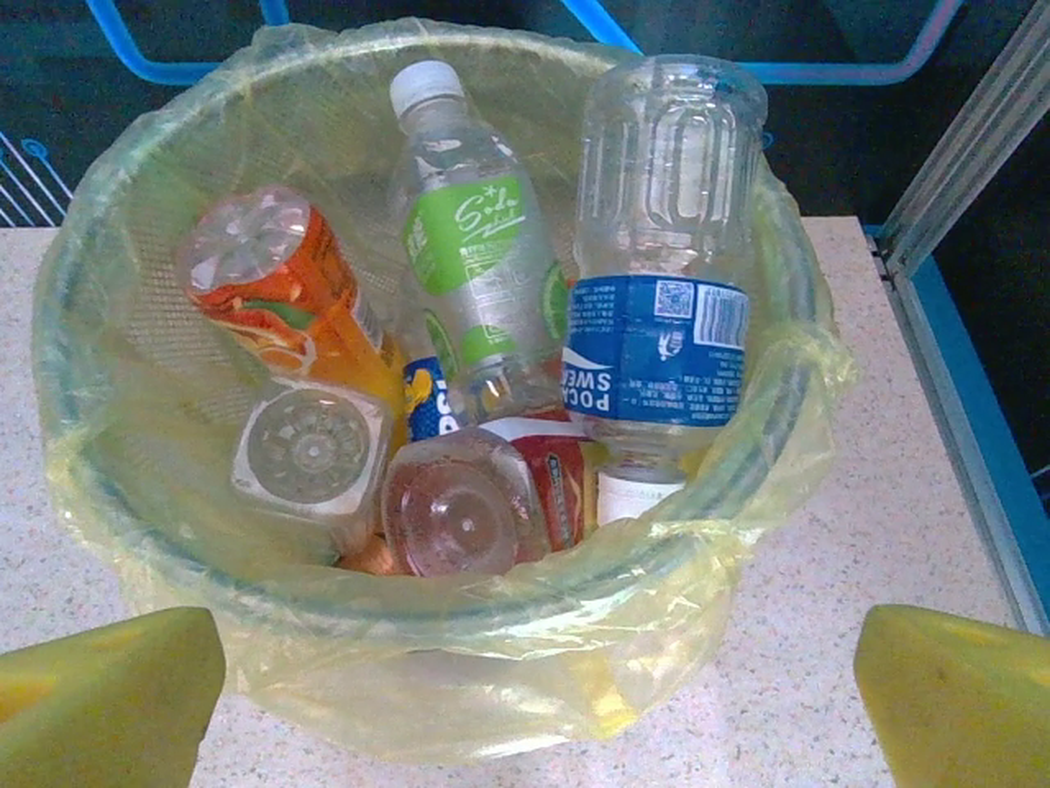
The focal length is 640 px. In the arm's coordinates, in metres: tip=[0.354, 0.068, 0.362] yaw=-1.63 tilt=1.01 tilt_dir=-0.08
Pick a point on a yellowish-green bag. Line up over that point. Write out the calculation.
Yellowish-green bag: at (406, 668)
Where the gripper would land: (528, 722)
Gap right in the image: about -0.038 m
Gap up in the image: about 0.014 m
Image right, in the arm's axes = (cos(yaw), sin(yaw)) = (cos(-1.63), sin(-1.63)) = (-0.059, -0.998)
Image up, in the arm's axes = (-sin(yaw), cos(yaw)) = (0.998, -0.059)
Move = gap right * image right + gap up * image up = -0.038 * (-0.059, -0.998) + 0.014 * (0.998, -0.059) = (0.016, 0.037) m
New position = tip + move = (0.354, 0.068) + (0.016, 0.037) = (0.370, 0.105) m
Distance to move = sqrt(0.016^2 + 0.037^2) = 0.040 m
Lined up already (within 0.02 m)? 0.040 >= 0.02, so no
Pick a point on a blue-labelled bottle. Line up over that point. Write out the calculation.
Blue-labelled bottle: at (673, 122)
Where the gripper would land: (528, 722)
Gap right in the image: about 0.047 m
Gap up in the image: about 0.162 m
Image right, in the arm's axes = (cos(yaw), sin(yaw)) = (cos(-1.63), sin(-1.63)) = (-0.059, -0.998)
Image up, in the arm's axes = (-sin(yaw), cos(yaw)) = (0.998, -0.059)
Move = gap right * image right + gap up * image up = 0.047 * (-0.059, -0.998) + 0.162 * (0.998, -0.059) = (0.159, -0.056) m
New position = tip + move = (0.354, 0.068) + (0.159, -0.056) = (0.513, 0.012) m
Distance to move = sqrt(0.159^2 + (-0.056)^2) = 0.169 m
Lined up already (within 0.02 m)? 0.169 >= 0.02, so no
